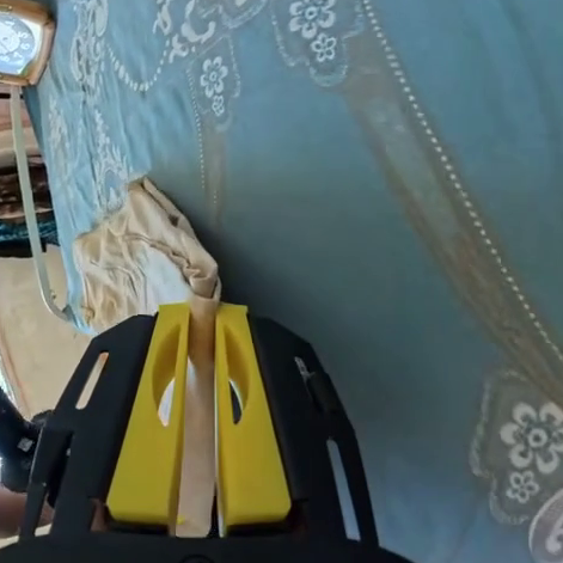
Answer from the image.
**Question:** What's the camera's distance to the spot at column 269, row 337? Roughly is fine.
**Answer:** Roughly 10 cm.

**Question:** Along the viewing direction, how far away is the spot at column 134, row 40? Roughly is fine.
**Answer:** Roughly 29 cm.

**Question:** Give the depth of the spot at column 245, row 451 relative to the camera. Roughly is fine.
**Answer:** Roughly 7 cm.

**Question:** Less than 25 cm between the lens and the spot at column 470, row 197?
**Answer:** Yep.

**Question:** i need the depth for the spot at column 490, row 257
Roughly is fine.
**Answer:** Roughly 13 cm.

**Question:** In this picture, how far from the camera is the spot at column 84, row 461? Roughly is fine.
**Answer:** Roughly 6 cm.

